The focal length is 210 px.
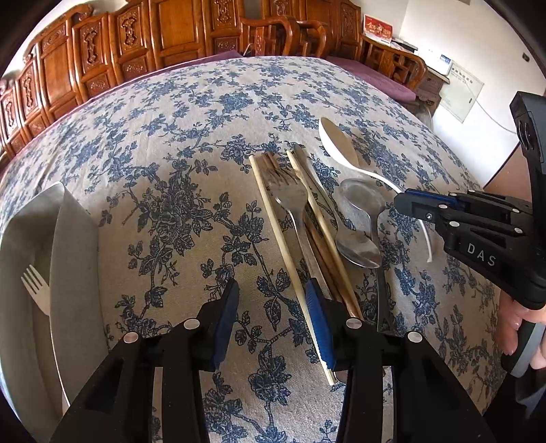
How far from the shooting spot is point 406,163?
216mm

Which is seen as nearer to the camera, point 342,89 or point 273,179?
point 273,179

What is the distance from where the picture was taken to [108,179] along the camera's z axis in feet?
0.554

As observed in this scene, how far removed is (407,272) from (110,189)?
28.4 cm

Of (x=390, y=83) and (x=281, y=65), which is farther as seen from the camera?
(x=390, y=83)

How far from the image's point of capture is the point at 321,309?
0.088m

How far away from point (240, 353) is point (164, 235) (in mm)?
100

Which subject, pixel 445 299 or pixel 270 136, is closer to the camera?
pixel 445 299

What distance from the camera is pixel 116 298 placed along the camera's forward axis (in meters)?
0.115

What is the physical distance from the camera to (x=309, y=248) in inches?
5.59

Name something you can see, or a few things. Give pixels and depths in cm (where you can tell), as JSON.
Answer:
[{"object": "blue-flowered tablecloth", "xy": [171, 143], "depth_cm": 19.8}, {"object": "white divided tray", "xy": [68, 239]}, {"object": "pale chopstick", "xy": [297, 290], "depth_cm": 13.0}, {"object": "white plastic fork", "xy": [36, 286]}, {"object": "metal fork", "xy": [290, 198], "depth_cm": 15.7}]

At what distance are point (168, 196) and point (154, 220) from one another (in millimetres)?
25

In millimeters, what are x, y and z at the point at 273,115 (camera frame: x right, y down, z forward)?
(1, -148, 236)

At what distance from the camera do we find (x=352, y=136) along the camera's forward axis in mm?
228

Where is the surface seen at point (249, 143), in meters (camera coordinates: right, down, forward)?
(-0.023, -0.091, 0.202)

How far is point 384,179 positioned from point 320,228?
0.095 m

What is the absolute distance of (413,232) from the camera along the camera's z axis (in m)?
0.163

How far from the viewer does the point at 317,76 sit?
0.348 metres
